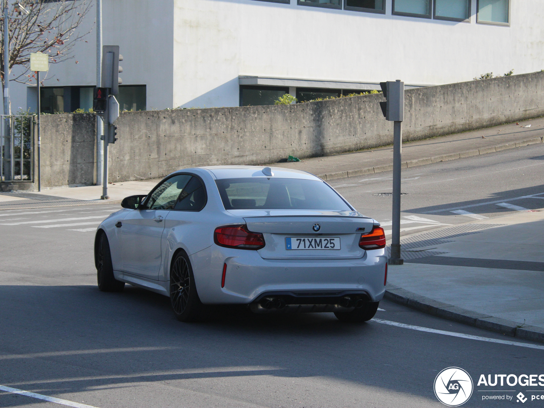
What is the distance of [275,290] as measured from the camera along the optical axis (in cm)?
618

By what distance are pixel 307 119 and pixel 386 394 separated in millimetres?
23640

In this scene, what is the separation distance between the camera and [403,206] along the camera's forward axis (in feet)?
56.7

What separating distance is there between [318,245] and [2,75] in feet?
75.6

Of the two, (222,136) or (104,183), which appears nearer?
(104,183)

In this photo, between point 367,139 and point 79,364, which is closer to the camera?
point 79,364

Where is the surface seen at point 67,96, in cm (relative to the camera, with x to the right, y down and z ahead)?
(-929, -487, 3313)

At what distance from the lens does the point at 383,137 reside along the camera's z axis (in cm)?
3025

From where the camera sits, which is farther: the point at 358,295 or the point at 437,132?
the point at 437,132

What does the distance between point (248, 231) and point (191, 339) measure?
1.03 meters

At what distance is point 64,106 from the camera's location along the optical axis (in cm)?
3332

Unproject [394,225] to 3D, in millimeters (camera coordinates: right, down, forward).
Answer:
(1744, 308, 10342)

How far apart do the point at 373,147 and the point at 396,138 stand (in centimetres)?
2013

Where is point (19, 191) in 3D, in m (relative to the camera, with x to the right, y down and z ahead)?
(-7.40, -0.35, 21.40)

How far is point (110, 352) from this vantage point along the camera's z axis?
18.6 ft

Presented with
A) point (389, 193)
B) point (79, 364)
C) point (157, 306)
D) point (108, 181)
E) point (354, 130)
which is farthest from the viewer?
point (354, 130)

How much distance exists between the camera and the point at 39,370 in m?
5.17

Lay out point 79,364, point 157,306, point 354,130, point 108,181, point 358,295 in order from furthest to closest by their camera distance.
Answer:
point 354,130
point 108,181
point 157,306
point 358,295
point 79,364

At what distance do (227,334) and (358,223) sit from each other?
153 centimetres

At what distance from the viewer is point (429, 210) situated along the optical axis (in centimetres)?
1664

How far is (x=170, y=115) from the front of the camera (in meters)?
24.6

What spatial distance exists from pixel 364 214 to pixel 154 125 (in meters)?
10.6

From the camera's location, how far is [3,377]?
4982 mm
